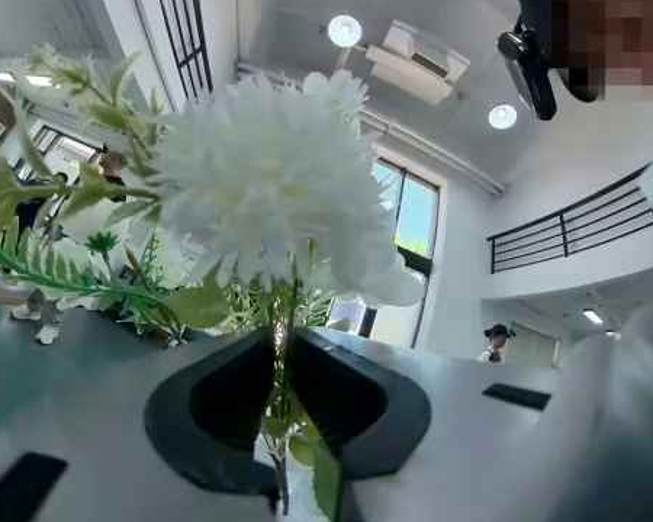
pixel (222,34) camera distance: 6.9 feet
camera proximity pixel (389,77) vs pixel (405,190): pixel (389,77)
pixel (405,190) → pixel (222,34) length: 14.9 feet
